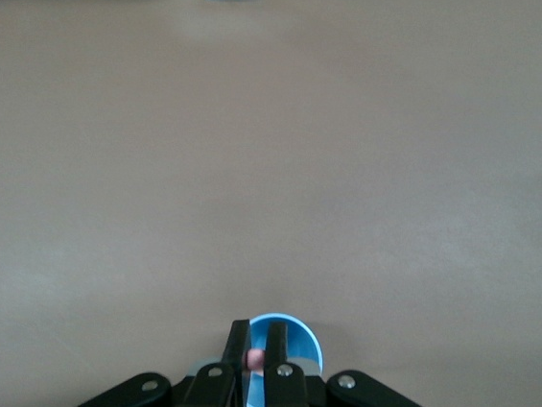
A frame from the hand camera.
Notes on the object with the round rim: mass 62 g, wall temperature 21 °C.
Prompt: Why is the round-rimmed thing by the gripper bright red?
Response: It isn't red; the round-rimmed thing by the gripper is blue.

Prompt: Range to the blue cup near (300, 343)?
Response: About 31.9 centimeters.

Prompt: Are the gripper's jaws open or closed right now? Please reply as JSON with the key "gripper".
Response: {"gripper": "open"}

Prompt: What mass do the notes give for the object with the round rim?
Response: 62 g

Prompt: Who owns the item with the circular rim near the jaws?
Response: I can't tell from the photo who owns it.

